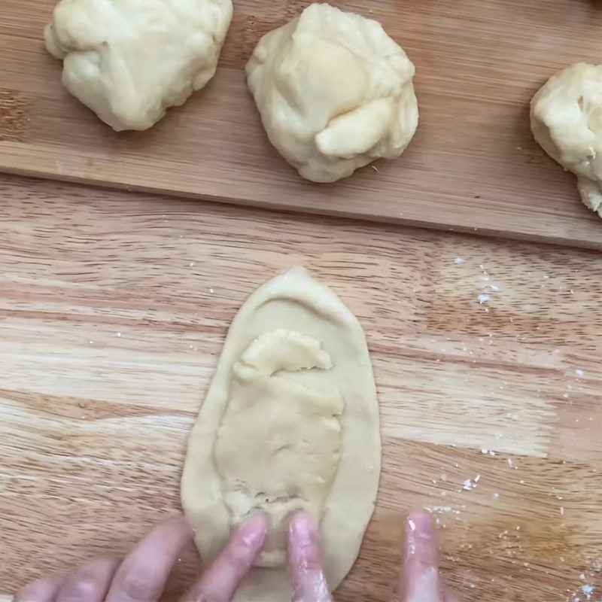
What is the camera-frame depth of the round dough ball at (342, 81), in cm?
30.0
